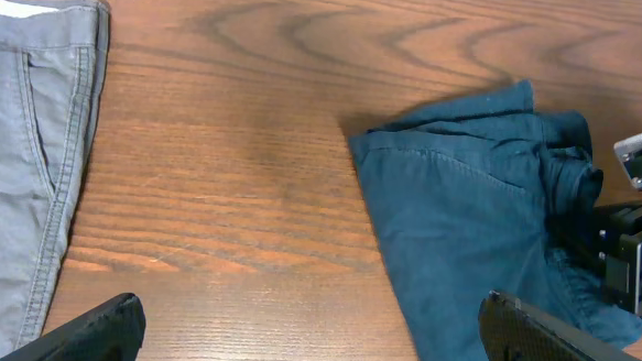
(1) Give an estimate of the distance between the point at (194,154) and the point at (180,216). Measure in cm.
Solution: 6.1 centimetres
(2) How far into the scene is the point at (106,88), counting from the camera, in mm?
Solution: 351 millimetres
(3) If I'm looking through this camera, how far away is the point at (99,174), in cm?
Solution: 33.1 centimetres
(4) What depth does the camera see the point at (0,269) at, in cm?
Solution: 28.5 centimetres
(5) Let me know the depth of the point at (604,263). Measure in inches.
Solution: 11.4 inches
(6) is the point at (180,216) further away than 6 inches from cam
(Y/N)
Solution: Y
